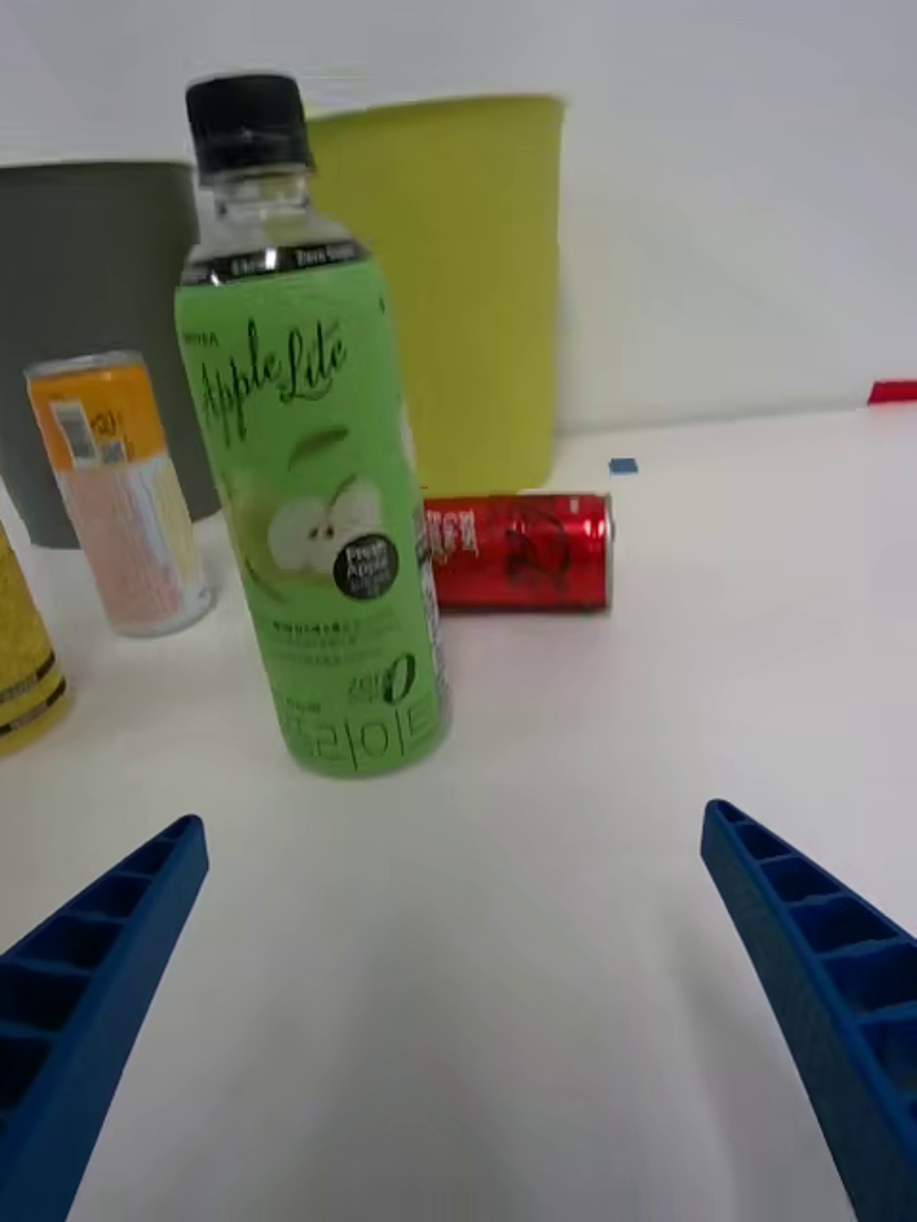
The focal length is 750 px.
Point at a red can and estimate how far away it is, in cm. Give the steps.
Location: (511, 554)
Edges: (519, 495), (519, 608)
Apparent span = 608 - 495 = 113 px
Physical span ≈ 5.2 cm
Distance from the camera = focal length * physical span / apparent span = 750 * 5.2 / 113 = 34.5 cm
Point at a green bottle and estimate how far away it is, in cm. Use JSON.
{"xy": [287, 350], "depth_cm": 19.5}
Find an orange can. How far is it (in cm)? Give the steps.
Location: (104, 434)
Edges: (68, 508), (176, 477)
Apparent span = sqrt((176 - 68)^2 + (508 - 477)^2) = 112 px
Physical span ≈ 5.2 cm
Distance from the camera = focal length * physical span / apparent span = 750 * 5.2 / 112 = 34.8 cm
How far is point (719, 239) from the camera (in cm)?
57.9
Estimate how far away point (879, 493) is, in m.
0.451
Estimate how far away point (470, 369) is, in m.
0.461
